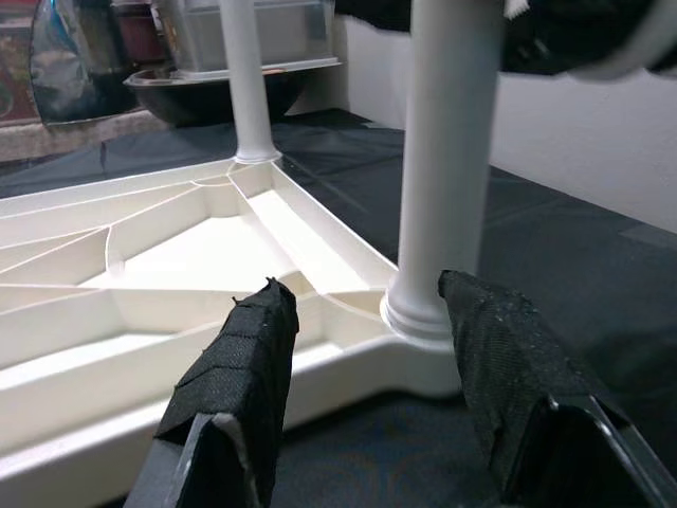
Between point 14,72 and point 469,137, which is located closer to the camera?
point 469,137

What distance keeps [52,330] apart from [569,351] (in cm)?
24.1

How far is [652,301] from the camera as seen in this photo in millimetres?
239

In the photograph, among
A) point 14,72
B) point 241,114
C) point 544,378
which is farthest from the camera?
point 14,72

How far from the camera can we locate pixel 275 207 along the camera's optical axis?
40.2 cm

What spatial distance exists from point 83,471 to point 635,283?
0.956 ft

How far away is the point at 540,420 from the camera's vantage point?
0.061 metres

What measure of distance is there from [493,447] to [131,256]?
0.305 metres

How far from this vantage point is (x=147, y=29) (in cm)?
88.7

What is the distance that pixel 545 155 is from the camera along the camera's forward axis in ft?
1.470

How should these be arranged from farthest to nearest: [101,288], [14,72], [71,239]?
1. [14,72]
2. [71,239]
3. [101,288]

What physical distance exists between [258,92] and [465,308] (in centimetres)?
44.3

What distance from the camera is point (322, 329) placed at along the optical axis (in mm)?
214

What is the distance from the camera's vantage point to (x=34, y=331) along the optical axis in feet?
0.710

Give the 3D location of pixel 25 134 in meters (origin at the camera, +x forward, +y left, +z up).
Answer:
(0.856, 0.635, 0.238)

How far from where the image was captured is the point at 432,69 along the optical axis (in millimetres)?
151

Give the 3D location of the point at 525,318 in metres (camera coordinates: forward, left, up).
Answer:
(0.074, -0.032, -0.011)

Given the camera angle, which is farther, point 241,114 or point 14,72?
point 14,72

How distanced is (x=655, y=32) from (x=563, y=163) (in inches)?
12.77

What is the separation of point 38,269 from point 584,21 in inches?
12.09

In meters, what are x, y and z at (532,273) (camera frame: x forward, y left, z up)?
(0.268, -0.120, -0.013)

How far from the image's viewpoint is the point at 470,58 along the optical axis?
147 mm

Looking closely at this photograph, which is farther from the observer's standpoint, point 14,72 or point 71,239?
point 14,72
